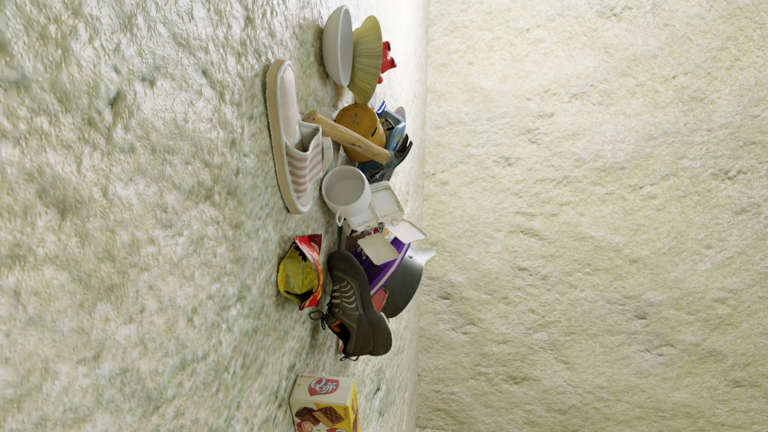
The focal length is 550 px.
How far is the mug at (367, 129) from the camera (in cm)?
117.4
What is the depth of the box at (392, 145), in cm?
128.4
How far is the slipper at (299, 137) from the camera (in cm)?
85.9
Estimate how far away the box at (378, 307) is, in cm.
130.4
